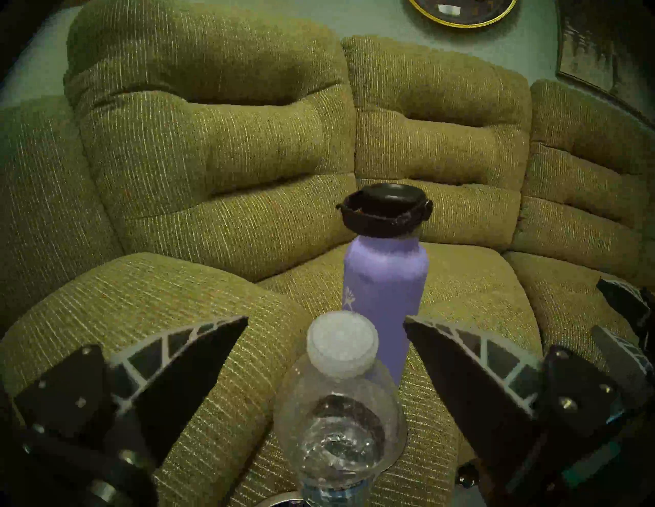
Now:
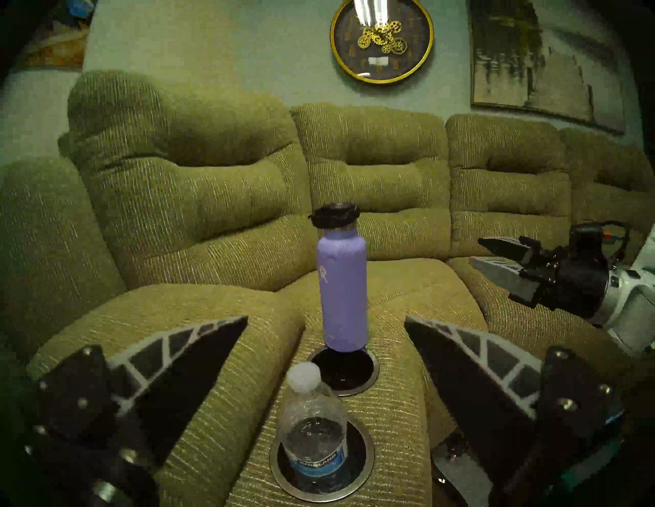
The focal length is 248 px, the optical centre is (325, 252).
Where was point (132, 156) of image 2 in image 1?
[127, 90]
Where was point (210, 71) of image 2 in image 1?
out of view
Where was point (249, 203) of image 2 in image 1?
[274, 154]
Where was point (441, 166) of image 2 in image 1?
[520, 138]
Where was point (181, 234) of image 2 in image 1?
[183, 189]
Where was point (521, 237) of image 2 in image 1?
[641, 288]
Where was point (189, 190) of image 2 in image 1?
[197, 134]
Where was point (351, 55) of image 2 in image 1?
out of view
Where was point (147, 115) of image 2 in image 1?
[150, 38]
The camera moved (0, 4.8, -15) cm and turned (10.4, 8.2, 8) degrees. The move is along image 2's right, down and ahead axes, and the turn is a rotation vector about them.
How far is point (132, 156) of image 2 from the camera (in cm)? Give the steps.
Same point in image 1: (127, 90)
Lens distortion: too large to triangulate
Estimated depth ~ 49.1 cm
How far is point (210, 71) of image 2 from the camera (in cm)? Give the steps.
Same point in image 1: out of view, so can't triangulate
Estimated depth ~ 125.0 cm
